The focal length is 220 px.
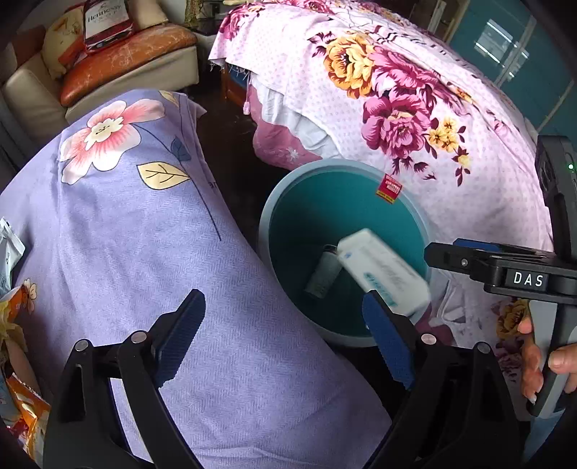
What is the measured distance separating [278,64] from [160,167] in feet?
1.149

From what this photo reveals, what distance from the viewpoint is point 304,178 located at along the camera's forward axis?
27.5cm

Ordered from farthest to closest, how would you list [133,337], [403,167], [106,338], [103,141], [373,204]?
[373,204] > [403,167] > [103,141] > [106,338] > [133,337]

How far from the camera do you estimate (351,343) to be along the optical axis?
0.631 ft

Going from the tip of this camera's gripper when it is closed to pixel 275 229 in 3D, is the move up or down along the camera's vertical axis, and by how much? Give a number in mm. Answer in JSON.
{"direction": "up", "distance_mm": 41}

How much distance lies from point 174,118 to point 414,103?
0.334m

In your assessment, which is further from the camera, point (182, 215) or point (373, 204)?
point (373, 204)

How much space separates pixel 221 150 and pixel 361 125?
0.700 m

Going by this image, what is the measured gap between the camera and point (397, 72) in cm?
23.2

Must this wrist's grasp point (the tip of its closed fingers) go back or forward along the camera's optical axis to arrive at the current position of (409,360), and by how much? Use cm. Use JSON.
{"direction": "back", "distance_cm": 6.9}

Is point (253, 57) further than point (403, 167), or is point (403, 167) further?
point (253, 57)

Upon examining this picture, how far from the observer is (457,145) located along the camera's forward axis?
0.699ft

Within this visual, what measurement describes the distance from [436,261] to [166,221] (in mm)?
212

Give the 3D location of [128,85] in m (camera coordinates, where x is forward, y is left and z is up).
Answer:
(0.579, 0.627, 0.608)

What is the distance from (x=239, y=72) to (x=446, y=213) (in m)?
0.581

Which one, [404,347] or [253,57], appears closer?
[404,347]

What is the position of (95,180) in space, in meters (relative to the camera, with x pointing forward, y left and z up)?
(0.160, 0.189, 0.055)

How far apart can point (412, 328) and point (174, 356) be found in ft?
0.322

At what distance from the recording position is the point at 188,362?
0.123m

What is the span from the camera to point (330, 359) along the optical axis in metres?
0.144

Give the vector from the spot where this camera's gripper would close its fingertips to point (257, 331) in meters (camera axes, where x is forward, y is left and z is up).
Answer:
(0.008, 0.016, -0.030)

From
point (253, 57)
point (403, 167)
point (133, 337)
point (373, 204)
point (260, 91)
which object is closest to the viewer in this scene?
point (133, 337)

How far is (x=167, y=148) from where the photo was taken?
0.611 feet

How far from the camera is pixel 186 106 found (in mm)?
285

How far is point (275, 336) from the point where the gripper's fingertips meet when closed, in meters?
0.035

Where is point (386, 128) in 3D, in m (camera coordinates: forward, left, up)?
(0.287, -0.162, 0.164)

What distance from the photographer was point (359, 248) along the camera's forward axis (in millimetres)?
272
